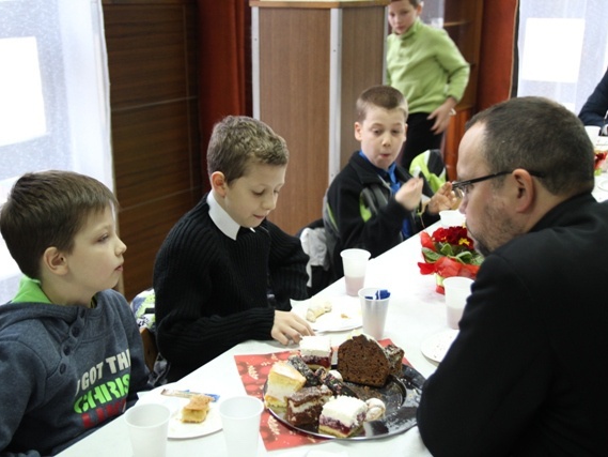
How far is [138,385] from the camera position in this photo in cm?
175

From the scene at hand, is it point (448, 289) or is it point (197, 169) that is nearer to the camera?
point (448, 289)

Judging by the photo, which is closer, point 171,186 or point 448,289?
point 448,289

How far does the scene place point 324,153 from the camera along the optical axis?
3.77 metres

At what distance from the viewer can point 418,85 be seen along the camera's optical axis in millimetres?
4618

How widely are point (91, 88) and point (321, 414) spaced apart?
242cm

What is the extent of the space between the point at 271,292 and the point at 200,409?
3.17 ft

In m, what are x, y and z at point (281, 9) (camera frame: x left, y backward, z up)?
(0.12, -3.70, 1.18)

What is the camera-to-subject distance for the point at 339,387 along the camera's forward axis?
1.47 m

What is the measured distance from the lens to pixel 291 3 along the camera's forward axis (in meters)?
3.65

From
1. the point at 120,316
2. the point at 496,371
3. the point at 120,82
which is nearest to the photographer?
the point at 496,371

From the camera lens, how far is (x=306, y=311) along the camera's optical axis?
6.25ft

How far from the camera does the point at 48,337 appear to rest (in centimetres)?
147

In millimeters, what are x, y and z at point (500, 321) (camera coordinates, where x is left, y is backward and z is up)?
(-320, -1121, -151)

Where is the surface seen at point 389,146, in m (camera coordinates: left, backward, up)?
(-0.35, -2.82, 0.34)

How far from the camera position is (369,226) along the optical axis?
2.64 m

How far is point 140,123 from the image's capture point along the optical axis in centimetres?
369

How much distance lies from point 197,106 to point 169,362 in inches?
98.3

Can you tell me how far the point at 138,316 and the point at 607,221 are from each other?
51.3 inches

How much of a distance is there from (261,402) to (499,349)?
1.44ft

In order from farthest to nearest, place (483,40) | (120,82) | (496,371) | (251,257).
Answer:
(483,40) → (120,82) → (251,257) → (496,371)

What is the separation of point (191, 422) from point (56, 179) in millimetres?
652

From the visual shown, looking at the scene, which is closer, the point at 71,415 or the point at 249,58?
the point at 71,415
